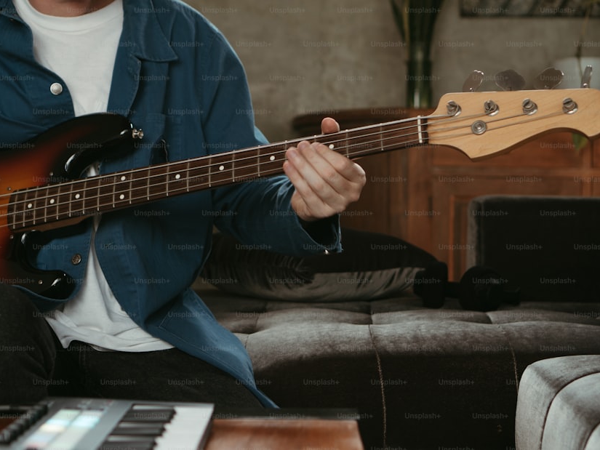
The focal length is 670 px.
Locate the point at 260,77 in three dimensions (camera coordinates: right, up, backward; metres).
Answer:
(-0.20, 0.72, -3.30)

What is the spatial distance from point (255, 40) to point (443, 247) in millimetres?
1347

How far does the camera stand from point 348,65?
3.31 metres

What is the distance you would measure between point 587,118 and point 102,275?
28.5 inches

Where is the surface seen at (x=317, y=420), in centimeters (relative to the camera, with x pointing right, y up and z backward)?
(2, -20, -68)

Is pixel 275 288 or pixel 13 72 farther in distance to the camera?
pixel 275 288

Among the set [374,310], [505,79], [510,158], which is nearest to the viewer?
[505,79]

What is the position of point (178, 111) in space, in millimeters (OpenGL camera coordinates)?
(-207, 193, -1145)

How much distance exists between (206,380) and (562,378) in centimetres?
56

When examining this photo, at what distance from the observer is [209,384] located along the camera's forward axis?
972 mm

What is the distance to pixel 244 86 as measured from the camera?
1206 mm

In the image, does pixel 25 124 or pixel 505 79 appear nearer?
pixel 505 79

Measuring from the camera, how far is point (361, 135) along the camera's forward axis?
95cm

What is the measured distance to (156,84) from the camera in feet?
3.71

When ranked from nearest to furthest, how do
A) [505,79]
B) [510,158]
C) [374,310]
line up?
1. [505,79]
2. [374,310]
3. [510,158]

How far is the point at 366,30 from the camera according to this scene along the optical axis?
3.29 m

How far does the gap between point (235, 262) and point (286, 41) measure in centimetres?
163

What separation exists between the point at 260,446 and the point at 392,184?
2315 millimetres

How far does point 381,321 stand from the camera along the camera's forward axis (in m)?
1.69

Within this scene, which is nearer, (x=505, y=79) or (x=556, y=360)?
(x=505, y=79)

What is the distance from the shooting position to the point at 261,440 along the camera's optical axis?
635 mm

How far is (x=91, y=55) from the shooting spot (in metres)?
1.12

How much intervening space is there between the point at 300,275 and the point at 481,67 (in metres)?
1.86
